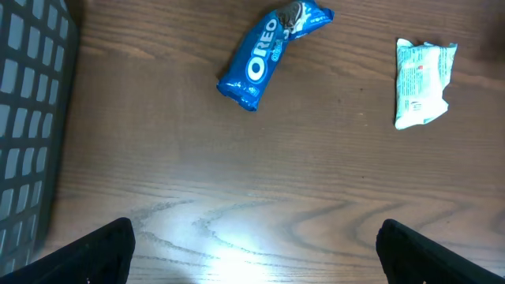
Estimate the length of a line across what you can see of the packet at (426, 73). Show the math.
Physical size ≈ 12.1 cm
Edge pixels: (425, 123), (427, 42)
Size in pixels = sqrt((427 - 425)^2 + (123 - 42)^2) = 81 px
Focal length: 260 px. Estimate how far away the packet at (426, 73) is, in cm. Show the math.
Depth = focal length * physical size / size in pixels = 260 * 12.1 / 81 = 38.8 cm
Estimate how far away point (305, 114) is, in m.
0.363
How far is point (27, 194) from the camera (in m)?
0.253
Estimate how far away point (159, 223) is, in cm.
33.5
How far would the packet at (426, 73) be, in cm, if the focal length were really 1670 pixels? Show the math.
Depth = focal length * physical size / size in pixels = 1670 * 12.1 / 81 = 249.5 cm
